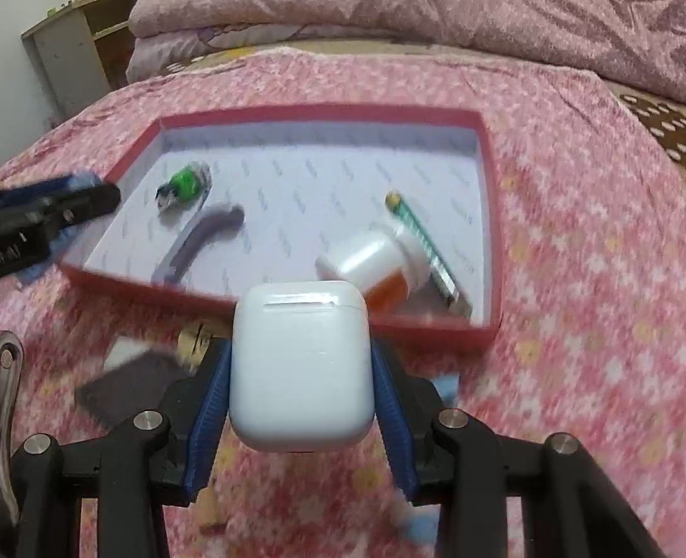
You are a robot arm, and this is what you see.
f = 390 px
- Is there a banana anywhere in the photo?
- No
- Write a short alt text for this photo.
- Gripper holding a white earbud case near an open box
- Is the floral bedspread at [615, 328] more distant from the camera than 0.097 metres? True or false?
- True.
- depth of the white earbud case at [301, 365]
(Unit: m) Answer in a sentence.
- The depth is 0.11 metres.
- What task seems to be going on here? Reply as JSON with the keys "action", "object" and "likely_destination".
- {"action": "pick and place", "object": "white earbud case", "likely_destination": "open box with red edges"}
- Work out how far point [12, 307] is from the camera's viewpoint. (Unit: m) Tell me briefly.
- Roughly 0.23 metres.
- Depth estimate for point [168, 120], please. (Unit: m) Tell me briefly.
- Roughly 0.30 metres from the viewpoint.
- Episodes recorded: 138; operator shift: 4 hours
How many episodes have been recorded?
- 138 episodes
